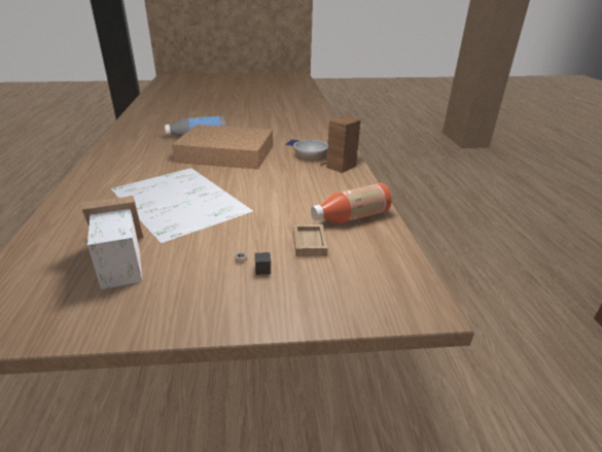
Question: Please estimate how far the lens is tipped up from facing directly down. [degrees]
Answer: ~59°

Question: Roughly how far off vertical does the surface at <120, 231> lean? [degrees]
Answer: ~90°

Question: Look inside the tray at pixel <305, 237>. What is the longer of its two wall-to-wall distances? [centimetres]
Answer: ~7 centimeters

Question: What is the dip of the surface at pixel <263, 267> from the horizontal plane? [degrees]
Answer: ~89°

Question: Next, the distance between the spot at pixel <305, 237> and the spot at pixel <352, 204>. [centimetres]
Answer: ~12 centimeters

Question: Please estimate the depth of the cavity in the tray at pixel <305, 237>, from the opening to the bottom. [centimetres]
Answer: ~1 centimeter

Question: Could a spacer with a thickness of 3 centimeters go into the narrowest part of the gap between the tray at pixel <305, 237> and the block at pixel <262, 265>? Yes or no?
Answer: yes

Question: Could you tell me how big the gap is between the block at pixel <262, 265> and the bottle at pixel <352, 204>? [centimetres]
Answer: ~15 centimeters

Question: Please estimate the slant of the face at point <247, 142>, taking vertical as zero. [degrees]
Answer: ~90°

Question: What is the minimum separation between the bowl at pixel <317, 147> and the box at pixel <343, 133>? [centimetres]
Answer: ~3 centimeters

